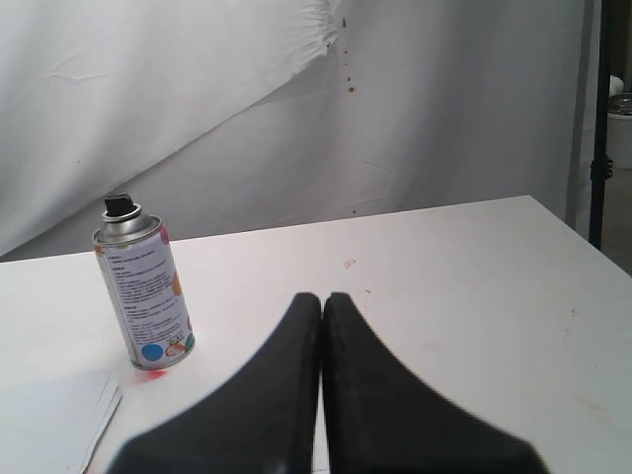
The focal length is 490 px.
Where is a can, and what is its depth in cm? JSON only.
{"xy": [144, 286], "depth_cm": 41.6}
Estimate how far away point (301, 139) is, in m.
0.958
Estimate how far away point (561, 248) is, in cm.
55.8
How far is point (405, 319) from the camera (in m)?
0.470
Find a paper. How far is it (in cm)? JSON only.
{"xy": [49, 426], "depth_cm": 39.8}
